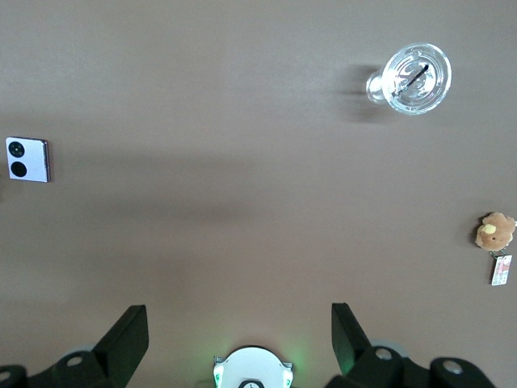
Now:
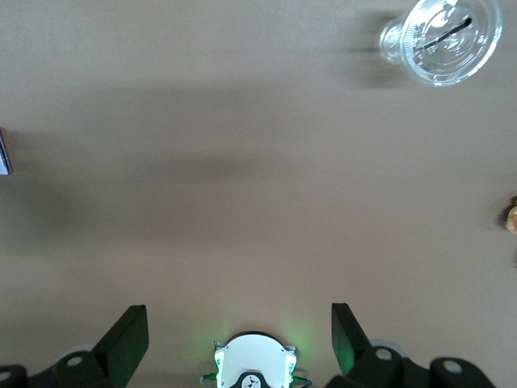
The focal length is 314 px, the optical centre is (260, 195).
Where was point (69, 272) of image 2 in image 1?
[83, 280]
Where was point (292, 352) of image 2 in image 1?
[288, 369]
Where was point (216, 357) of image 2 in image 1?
[215, 372]
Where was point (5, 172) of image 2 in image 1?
[45, 179]
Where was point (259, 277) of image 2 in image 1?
[261, 288]
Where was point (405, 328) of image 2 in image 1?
[396, 344]
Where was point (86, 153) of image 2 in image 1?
[118, 167]
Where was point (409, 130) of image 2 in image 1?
[392, 157]
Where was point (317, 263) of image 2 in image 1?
[314, 276]
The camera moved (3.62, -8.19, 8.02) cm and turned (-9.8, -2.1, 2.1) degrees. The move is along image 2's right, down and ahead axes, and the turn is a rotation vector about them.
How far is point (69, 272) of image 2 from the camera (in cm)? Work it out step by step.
Match in image 1: (83, 280)
Lens distortion: small
Corrected for the turn = (83, 280) rotated by (9.8, 2.1, -2.1) degrees = (105, 229)
Disparity in y = 229 - 272 = -43 px
Pixels from centre = 229 - 195 = 34 px
Depth = (focal length * move down - pixels from centre * move ahead) / disparity = (314 * (-8.19) - 34 * 8.02) / (-43) = (-2571.66 - 272.68) / (-43) = -2844.34 / (-43) = 66.1 cm
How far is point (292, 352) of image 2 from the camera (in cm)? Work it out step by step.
Match in image 1: (288, 369)
Lens distortion: small
Corrected for the turn = (288, 369) rotated by (9.8, 2.1, -2.1) degrees = (302, 304)
Disparity in y = 304 - 352 = -48 px
Pixels from centre = 304 - 195 = 109 px
Depth = (focal length * move down - pixels from centre * move ahead) / disparity = (314 * (-8.19) - 109 * 8.02) / (-48) = (-2571.66 - 874.18) / (-48) = -3445.84 / (-48) = 71.8 cm
